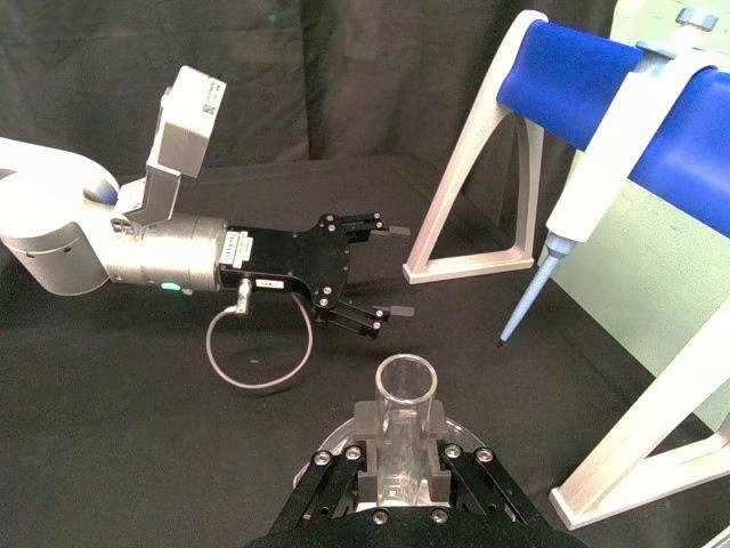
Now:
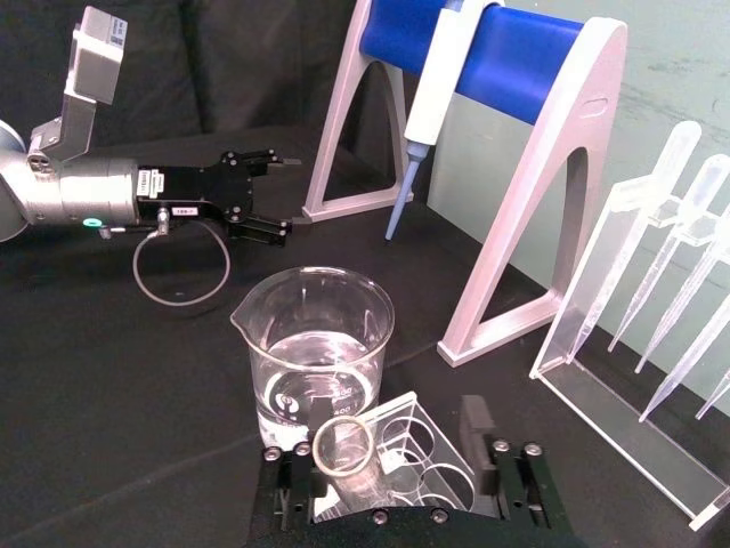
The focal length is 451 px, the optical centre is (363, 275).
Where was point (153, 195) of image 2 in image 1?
[237, 264]
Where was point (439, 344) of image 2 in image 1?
[554, 491]
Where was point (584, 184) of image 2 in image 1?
out of view
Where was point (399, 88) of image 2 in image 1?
[538, 143]
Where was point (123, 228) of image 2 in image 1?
[205, 288]
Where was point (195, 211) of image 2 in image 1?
[281, 285]
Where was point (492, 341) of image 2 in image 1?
[630, 503]
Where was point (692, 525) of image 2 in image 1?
out of view
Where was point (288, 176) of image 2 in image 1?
[392, 220]
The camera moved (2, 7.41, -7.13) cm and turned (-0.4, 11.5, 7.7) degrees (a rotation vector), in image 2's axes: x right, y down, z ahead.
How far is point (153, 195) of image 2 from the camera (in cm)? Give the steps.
In image 1: (237, 264)
Lens distortion: small
With the camera's turn undone = (237, 264) rotated by (0.4, -11.5, -7.7) degrees = (132, 285)
Parallax in y = 285 - 195 = 90 px
Pixels from centre = 285 - 275 = 10 px
Depth = (focal length × move down - pixels from centre × move ahead) / parallax = (451 × 7.41 - 10 × (-7.13)) / 90 = (3341.91 - (-71.3)) / 90 = 3413.21 / 90 = 37.9 cm
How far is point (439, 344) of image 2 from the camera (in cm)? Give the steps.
In image 1: (554, 491)
Lens distortion: small
With the camera's turn undone = (554, 491) rotated by (0.4, -11.5, -7.7) degrees = (479, 453)
Parallax in y = 453 - 344 = 109 px
Pixels from centre = 453 - 275 = 178 px
Depth = (focal length × move down - pixels from centre × move ahead) / parallax = (451 × 7.41 - 178 × (-7.13)) / 109 = (3341.91 - (-1269.14)) / 109 = 4611.05 / 109 = 42.3 cm
